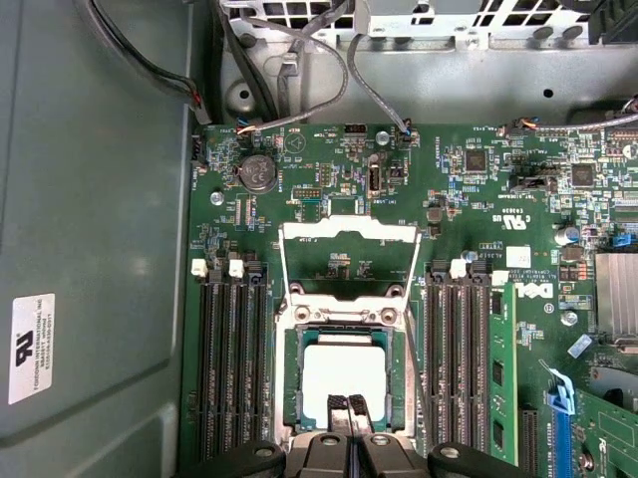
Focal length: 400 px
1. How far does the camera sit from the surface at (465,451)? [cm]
Somewhere near 9.7 centimeters.
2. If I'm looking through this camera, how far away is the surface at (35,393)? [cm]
Approximately 11.8 centimeters.
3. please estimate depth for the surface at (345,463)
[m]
It's 0.094 meters away.
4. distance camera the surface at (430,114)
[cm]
Somewhere near 23.9 centimeters.
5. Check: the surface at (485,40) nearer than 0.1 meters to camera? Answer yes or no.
no
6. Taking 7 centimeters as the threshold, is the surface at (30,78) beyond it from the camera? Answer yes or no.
yes
